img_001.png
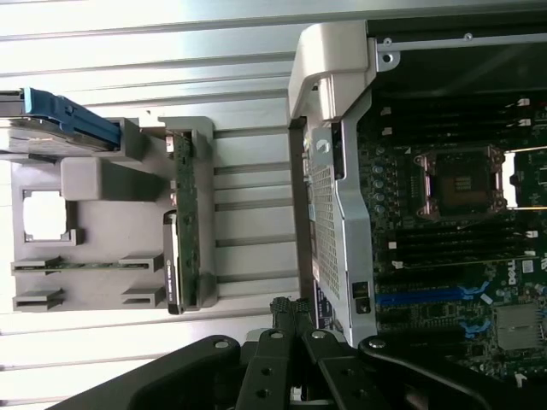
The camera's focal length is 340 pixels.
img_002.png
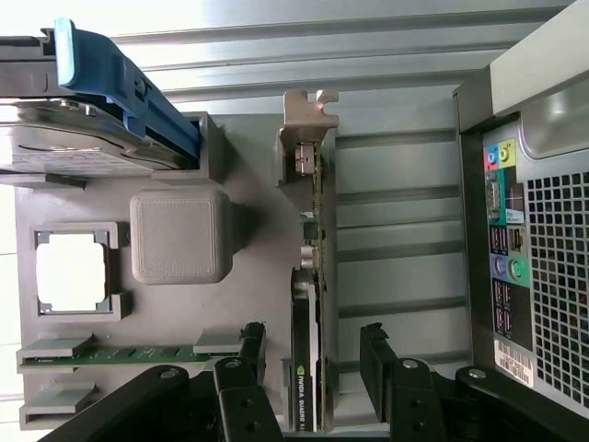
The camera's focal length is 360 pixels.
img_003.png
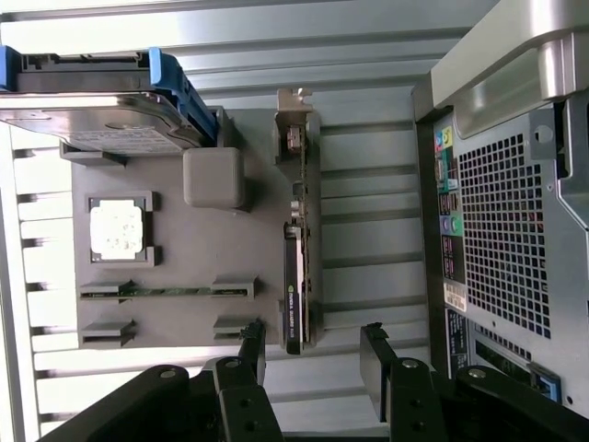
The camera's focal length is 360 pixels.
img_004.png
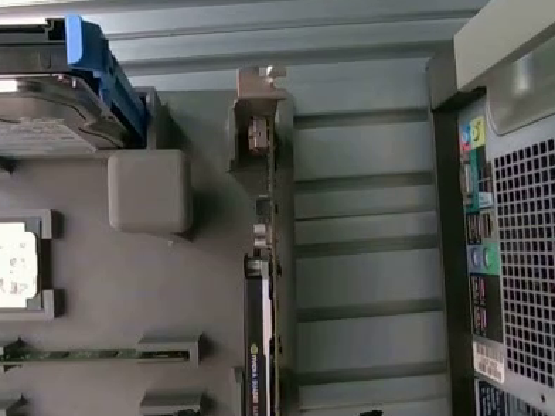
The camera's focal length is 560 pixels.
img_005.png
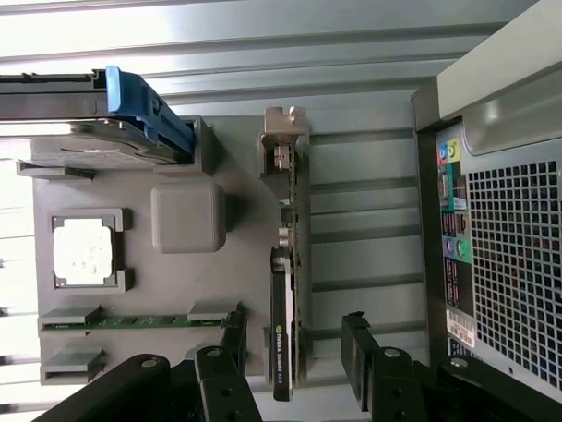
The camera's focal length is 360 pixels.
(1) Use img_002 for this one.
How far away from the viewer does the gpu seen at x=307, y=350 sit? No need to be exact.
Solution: about 17 cm
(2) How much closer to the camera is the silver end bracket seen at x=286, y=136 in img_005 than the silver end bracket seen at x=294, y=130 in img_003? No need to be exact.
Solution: 6 cm
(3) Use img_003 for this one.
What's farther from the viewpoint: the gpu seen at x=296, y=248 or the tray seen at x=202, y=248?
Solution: the tray
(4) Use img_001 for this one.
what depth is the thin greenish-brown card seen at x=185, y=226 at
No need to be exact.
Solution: about 30 cm
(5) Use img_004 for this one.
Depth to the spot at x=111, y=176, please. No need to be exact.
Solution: about 20 cm
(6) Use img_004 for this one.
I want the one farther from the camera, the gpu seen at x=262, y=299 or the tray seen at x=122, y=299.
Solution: the tray
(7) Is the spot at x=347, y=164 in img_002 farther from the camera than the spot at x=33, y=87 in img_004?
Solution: yes
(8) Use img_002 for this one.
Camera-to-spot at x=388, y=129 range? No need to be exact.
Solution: about 25 cm
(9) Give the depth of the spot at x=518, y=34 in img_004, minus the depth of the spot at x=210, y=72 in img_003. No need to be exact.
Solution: -8 cm
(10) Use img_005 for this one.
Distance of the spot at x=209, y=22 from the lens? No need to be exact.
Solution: about 29 cm
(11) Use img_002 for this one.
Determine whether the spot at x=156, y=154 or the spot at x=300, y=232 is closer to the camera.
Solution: the spot at x=156, y=154
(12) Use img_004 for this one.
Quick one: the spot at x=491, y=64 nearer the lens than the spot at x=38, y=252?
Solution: yes
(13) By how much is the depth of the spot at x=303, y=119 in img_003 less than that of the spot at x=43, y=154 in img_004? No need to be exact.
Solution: 9 cm
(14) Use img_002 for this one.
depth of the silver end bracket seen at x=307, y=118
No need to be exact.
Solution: about 13 cm
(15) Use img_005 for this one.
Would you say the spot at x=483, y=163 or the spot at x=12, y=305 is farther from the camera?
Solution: the spot at x=12, y=305
